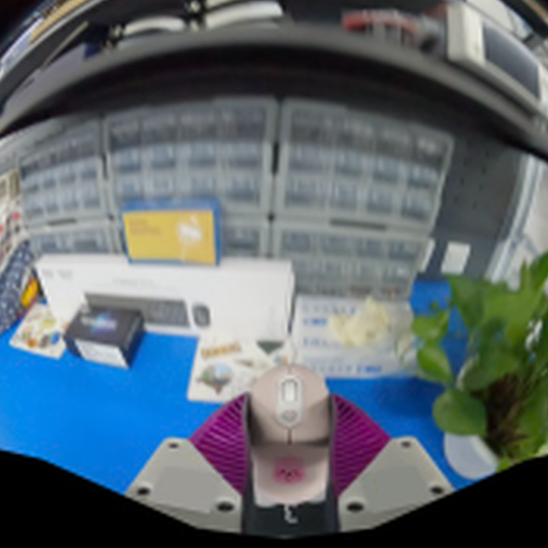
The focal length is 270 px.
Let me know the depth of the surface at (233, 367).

41.8 cm.

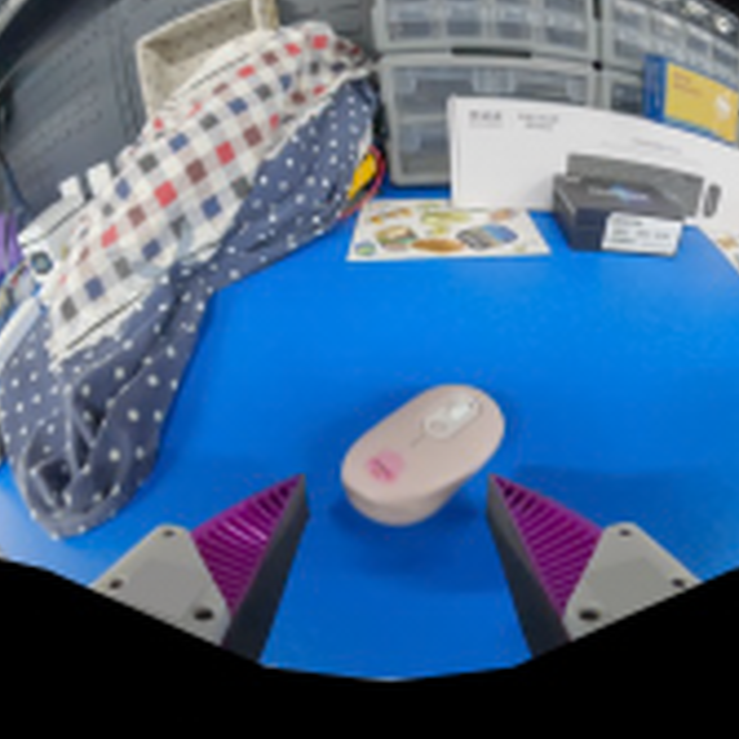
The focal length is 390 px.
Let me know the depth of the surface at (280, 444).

24.5 cm.

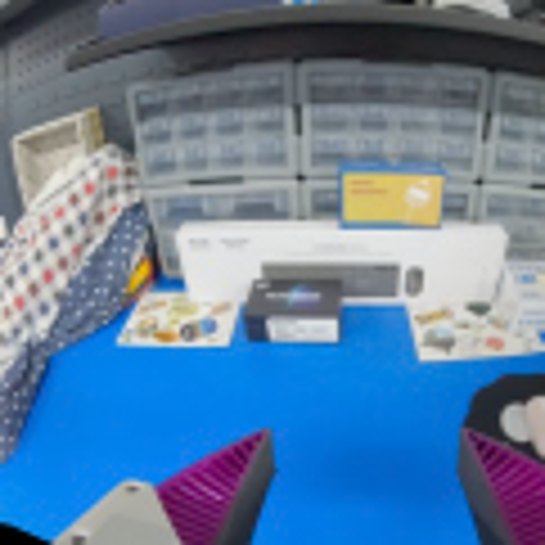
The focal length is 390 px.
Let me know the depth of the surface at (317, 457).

42.1 cm.

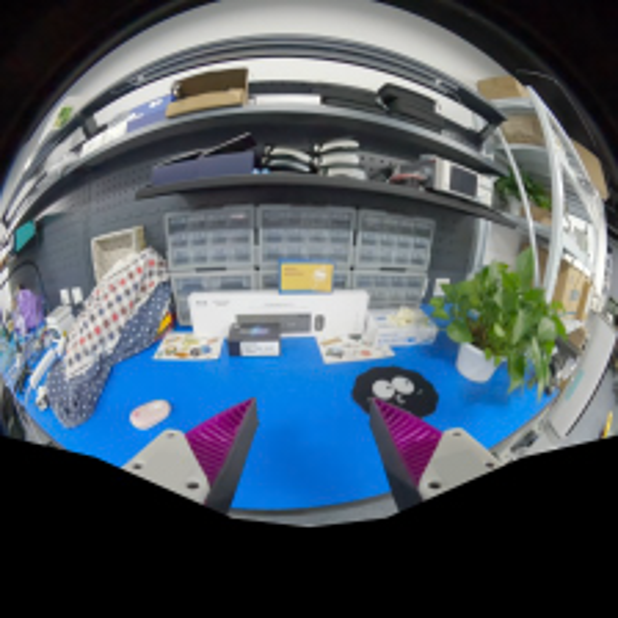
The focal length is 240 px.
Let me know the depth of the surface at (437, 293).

100.7 cm.

